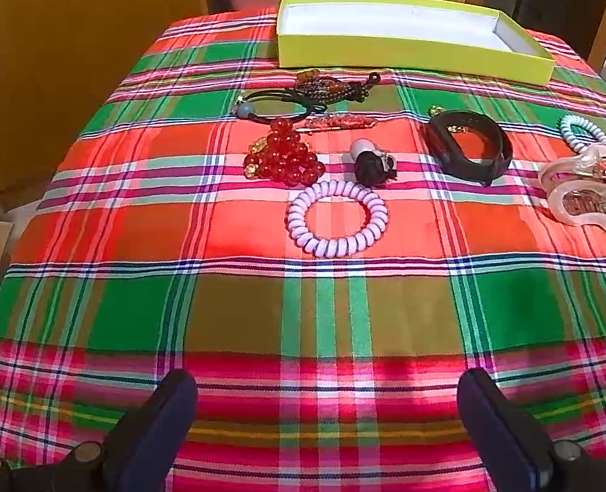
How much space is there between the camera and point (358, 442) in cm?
13.7

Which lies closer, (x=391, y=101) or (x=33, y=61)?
(x=391, y=101)

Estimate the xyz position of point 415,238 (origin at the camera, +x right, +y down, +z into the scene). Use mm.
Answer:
(61, -4, 200)

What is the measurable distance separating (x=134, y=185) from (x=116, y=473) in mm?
210

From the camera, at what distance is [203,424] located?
144 millimetres

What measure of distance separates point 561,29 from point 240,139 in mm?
2250

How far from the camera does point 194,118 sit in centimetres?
28.1

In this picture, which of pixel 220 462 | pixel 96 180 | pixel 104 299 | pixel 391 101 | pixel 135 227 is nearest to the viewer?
pixel 220 462

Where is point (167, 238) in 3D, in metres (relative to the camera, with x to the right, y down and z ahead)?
(-0.077, -0.005, 0.207)

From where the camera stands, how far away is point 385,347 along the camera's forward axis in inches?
6.41

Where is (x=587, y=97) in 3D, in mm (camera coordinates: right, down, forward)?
(311, -173, 312)

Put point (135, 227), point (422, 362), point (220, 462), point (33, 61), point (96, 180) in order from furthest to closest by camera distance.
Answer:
point (33, 61), point (96, 180), point (135, 227), point (422, 362), point (220, 462)

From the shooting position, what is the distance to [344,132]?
0.852 ft

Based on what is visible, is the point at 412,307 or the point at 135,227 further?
the point at 135,227

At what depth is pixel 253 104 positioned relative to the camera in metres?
0.289

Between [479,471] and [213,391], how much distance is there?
118mm

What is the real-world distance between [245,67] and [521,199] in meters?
0.270

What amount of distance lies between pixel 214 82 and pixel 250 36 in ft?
0.373

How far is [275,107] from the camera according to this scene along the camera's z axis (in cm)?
28.4

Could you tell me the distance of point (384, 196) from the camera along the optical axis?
0.720 ft

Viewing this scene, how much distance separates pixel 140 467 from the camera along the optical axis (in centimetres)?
6.8

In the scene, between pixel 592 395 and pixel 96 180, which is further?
pixel 96 180

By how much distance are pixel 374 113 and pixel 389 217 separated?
10.7 centimetres
